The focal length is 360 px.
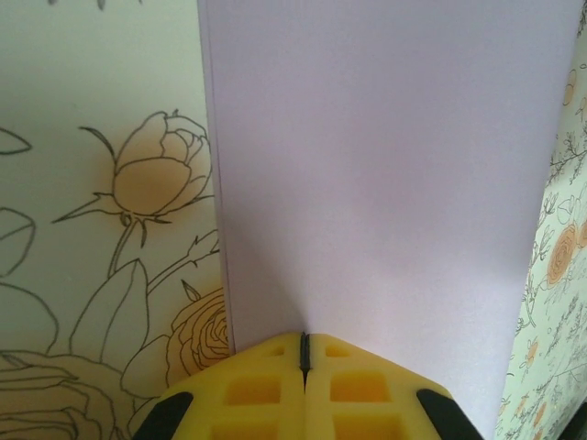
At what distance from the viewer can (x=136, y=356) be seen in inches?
2.66

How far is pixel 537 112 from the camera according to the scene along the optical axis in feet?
0.466

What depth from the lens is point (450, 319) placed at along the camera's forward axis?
0.461 feet

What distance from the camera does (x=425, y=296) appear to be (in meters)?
0.124

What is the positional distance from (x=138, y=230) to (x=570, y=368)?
0.393 meters

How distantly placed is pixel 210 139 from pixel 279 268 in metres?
0.033

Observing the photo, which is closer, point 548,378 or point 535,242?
point 535,242

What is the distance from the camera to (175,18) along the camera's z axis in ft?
0.186

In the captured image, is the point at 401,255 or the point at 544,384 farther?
the point at 544,384

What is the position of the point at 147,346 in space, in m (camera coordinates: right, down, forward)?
(-0.029, 0.024, 0.069)

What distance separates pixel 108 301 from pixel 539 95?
0.163 m

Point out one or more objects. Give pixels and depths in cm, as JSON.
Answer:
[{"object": "paper", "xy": [394, 183], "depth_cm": 9.8}]

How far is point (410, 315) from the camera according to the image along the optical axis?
0.121 meters

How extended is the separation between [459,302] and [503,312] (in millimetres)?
51

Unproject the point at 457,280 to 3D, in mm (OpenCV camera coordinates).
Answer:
(61, 23, 135)

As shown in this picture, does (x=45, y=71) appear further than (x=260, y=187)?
No

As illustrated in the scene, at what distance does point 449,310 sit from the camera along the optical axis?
5.43 inches

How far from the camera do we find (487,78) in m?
0.113
